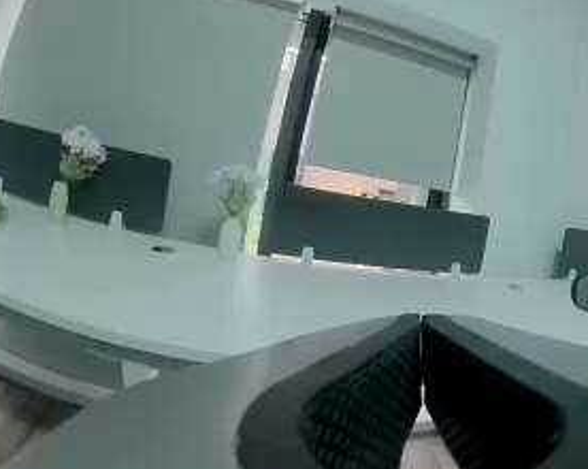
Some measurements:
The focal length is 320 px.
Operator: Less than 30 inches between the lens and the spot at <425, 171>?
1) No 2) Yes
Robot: 1)
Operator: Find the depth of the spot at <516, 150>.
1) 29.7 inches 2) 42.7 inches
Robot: 2)
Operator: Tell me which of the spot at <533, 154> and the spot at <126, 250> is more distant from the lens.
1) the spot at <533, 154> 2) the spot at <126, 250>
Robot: 1)
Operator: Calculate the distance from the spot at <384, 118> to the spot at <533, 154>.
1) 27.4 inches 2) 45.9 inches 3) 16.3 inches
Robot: 1)
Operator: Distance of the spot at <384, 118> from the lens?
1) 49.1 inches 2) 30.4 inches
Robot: 1)
